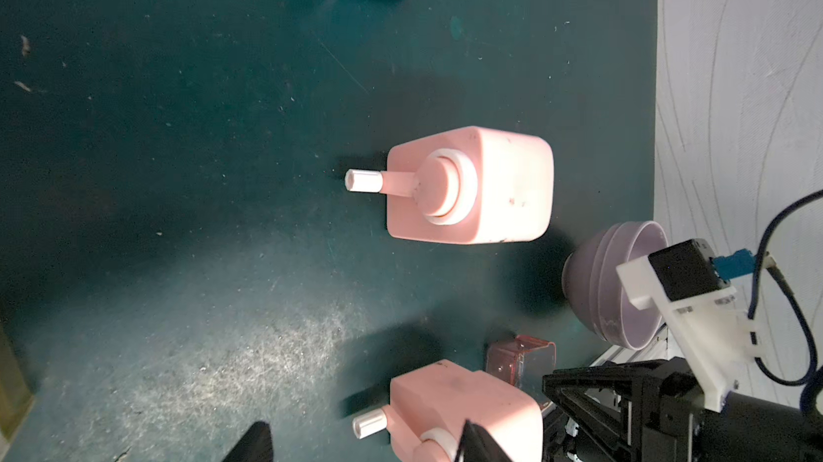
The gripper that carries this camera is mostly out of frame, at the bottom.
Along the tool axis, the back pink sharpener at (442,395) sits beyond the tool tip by 0.084 m.
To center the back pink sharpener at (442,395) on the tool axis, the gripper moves 0.047 m right and 0.074 m down.
